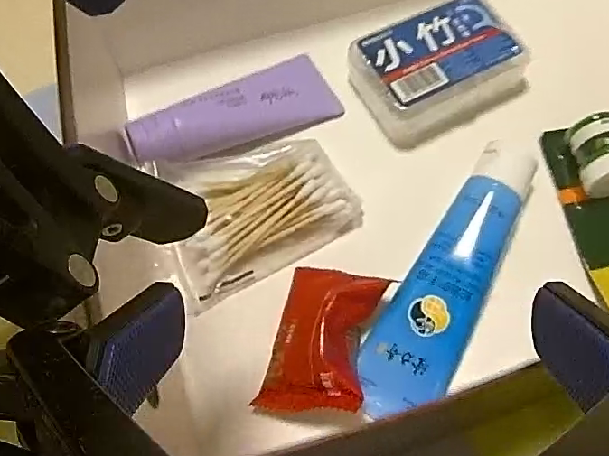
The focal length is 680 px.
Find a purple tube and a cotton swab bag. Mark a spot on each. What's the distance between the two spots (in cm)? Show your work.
Purple tube: pixel (236, 110), depth ≈ 34.4 cm
Cotton swab bag: pixel (262, 218), depth ≈ 31.4 cm
Gap in the image plane ≈ 5.4 cm
Depth gap = 34.4 - 31.4 = 3.0 cm
Straight-line distance = √(gap in the image plane² + depth gap²) = √(5.4² + 3.0²) = 6.2 cm
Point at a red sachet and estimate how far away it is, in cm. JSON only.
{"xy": [321, 345], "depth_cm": 26.2}
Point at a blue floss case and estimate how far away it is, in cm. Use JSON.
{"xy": [438, 56], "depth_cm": 34.5}
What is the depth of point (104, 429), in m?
0.07
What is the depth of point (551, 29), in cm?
39.1
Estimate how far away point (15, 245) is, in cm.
11.2
